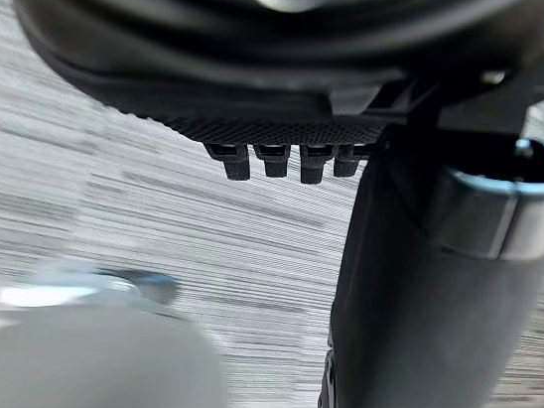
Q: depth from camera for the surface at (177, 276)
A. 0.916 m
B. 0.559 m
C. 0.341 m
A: B. 0.559 m
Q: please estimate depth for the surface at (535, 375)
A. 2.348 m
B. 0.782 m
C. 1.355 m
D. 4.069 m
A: B. 0.782 m
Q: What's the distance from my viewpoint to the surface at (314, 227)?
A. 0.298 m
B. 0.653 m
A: B. 0.653 m
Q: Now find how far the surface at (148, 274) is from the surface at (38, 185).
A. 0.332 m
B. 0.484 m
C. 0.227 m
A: C. 0.227 m
